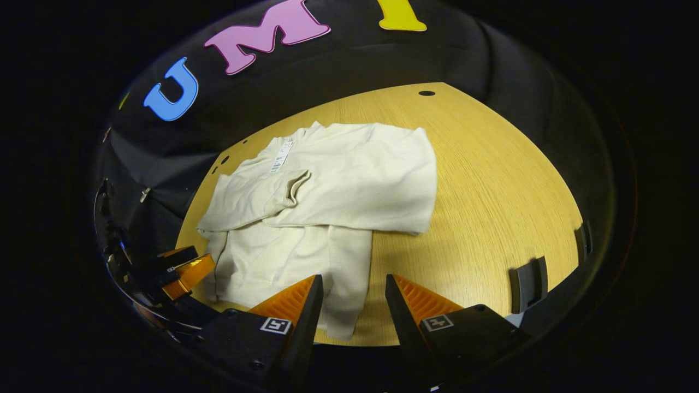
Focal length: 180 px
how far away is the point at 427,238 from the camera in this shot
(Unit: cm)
19.9 centimeters
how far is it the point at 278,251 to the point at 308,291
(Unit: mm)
163 millimeters
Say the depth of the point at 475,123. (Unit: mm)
296 millimeters
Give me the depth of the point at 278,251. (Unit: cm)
25.4 centimeters
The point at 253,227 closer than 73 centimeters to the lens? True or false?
true
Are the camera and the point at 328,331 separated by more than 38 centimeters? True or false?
false
